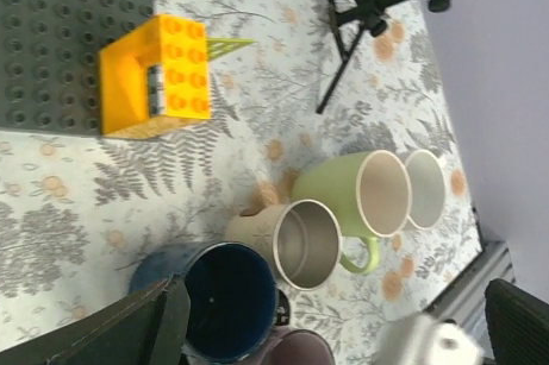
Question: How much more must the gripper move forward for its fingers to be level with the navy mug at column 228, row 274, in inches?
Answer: About 6.2 inches.

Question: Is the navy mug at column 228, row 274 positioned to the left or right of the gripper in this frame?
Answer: Confirmed: left.

